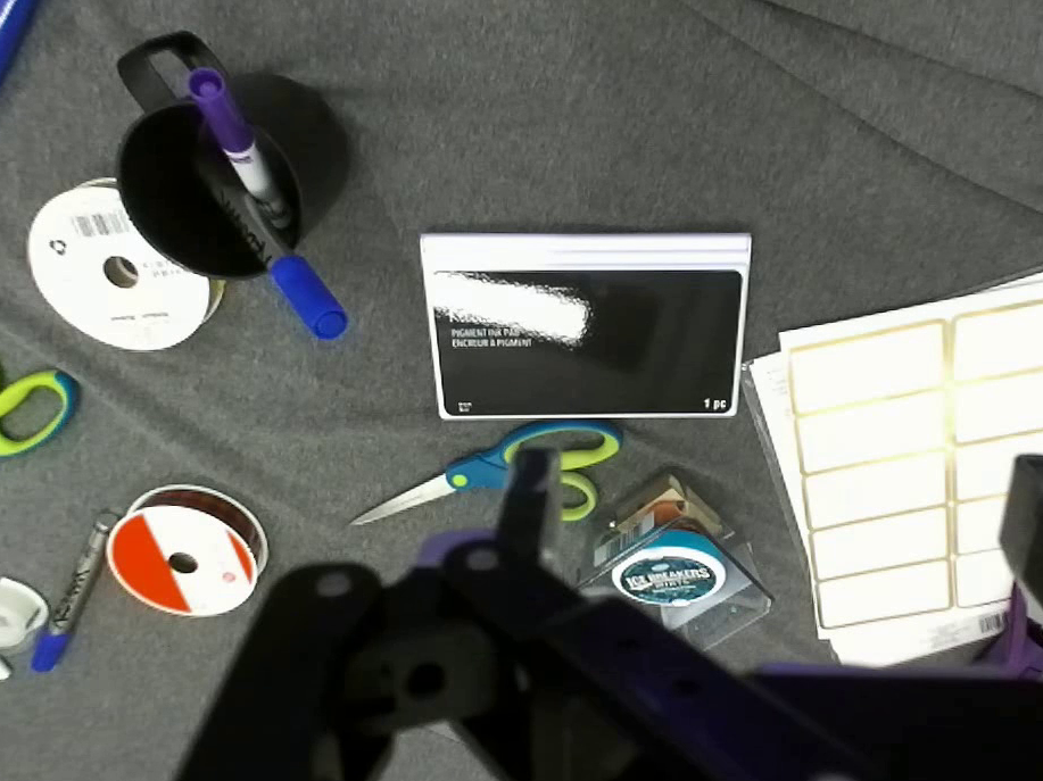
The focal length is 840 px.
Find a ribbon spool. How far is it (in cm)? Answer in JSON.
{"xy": [188, 540], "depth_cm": 58.8}
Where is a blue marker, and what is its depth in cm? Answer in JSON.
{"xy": [57, 634], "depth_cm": 64.4}
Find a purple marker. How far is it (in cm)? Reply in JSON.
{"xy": [233, 134], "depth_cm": 34.9}
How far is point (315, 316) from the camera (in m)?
0.345
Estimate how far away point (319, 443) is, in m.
0.562
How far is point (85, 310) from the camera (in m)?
0.499
